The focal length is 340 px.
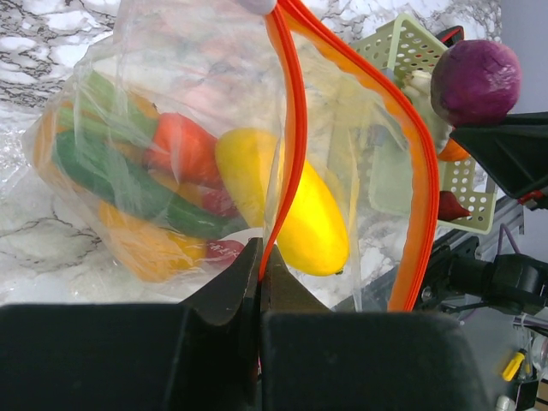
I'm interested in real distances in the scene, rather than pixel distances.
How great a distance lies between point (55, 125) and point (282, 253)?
171 millimetres

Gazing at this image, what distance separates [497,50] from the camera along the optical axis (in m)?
0.266

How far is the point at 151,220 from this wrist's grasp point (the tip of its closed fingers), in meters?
0.113

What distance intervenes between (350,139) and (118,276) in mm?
311

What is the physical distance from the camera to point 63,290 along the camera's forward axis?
10.39 inches

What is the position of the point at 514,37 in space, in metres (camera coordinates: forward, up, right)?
(0.658, 0.342, 0.472)

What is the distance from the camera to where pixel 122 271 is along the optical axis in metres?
0.288

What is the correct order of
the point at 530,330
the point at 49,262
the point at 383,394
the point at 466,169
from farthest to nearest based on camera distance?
the point at 530,330 > the point at 466,169 > the point at 49,262 > the point at 383,394

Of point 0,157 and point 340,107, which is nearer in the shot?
point 0,157

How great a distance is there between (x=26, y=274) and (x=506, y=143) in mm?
407

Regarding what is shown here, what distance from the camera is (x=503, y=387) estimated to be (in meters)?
0.790

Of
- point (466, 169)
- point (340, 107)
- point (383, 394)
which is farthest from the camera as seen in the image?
point (466, 169)

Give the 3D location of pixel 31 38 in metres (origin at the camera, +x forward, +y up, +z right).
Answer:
(0.240, 0.123, -0.177)

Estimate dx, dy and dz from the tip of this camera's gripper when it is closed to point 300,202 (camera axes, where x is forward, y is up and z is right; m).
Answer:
(0.060, 0.023, 0.021)

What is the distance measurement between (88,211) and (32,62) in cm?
11.6

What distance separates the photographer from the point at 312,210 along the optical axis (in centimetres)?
21.3

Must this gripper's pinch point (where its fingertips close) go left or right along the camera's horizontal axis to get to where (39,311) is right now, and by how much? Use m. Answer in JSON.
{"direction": "left", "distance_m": 0.018}

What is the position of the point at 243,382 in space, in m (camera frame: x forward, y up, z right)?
(0.071, -0.037, -0.007)

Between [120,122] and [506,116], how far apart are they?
31.6 centimetres

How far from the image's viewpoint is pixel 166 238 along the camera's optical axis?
23.5 centimetres

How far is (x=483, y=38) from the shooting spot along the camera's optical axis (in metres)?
0.612

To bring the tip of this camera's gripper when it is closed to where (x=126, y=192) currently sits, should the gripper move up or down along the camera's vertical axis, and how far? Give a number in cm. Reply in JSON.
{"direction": "up", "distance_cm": 3.0}

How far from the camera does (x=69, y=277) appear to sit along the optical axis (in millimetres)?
266

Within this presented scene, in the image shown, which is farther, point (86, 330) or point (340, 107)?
point (340, 107)

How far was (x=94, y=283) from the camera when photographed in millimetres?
276

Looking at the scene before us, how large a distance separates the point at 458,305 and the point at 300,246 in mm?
551

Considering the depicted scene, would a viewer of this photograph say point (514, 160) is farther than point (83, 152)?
Yes
